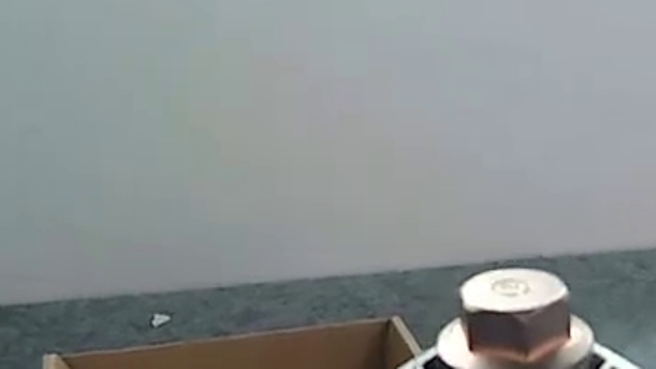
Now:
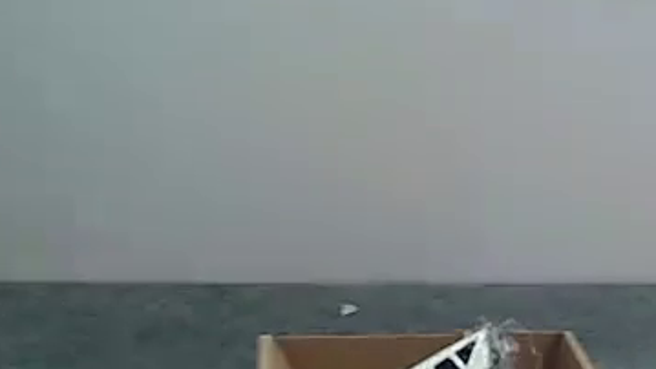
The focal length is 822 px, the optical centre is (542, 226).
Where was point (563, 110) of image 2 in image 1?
[386, 87]
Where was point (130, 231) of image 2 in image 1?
out of view
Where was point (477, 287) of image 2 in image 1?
[309, 277]
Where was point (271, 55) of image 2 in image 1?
[48, 40]
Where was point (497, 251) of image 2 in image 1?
[328, 237]
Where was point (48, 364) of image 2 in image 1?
out of view
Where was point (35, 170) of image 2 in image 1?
out of view
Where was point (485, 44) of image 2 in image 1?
[295, 21]
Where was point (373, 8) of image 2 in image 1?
out of view
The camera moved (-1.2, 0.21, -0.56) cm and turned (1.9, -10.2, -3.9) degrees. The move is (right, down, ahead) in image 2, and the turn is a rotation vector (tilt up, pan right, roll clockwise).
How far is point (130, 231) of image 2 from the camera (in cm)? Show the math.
In image 1: out of view, so can't triangulate
Depth ≈ 47.1 cm
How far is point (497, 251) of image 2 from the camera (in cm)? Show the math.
In image 1: (328, 237)
Lens distortion: small
With the camera's turn undone = (328, 237) rotated by (-1.9, 10.2, 3.9) degrees = (478, 254)
Shift in x = 478 − 497 = -19 px
Pixels from centre = 478 − 542 = -64 px
Depth = (focal length × move right − pixels from centre × move ahead) / shift = (822 × (-1.2) − (-64) × (-0.56)) / (-19) = (-986.4 − 35.84) / (-19) = -1022.24 / (-19) = 53.8 cm
